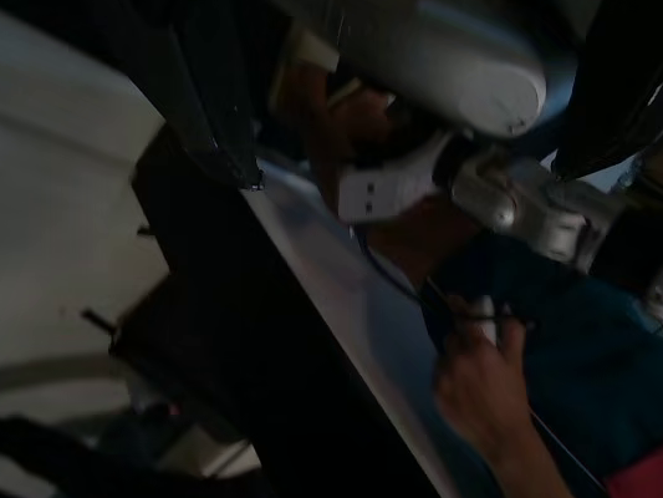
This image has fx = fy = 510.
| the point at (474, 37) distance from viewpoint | 25 cm |
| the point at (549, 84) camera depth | 26 cm |
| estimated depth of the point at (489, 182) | 34 cm |
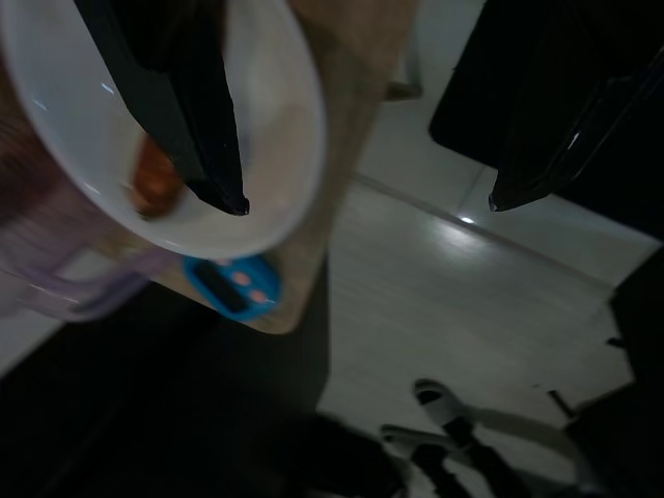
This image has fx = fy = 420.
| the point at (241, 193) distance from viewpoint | 11 cm |
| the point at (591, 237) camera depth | 86 cm |
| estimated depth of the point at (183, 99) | 7 cm |
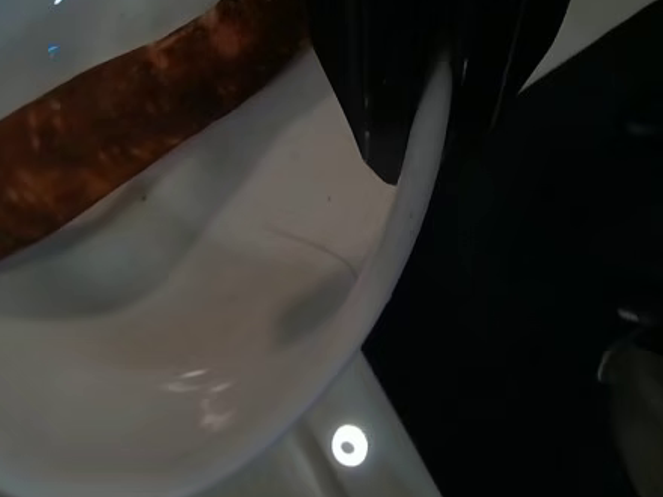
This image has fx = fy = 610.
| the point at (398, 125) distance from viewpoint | 8 cm |
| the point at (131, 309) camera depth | 16 cm |
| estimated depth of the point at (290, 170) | 15 cm |
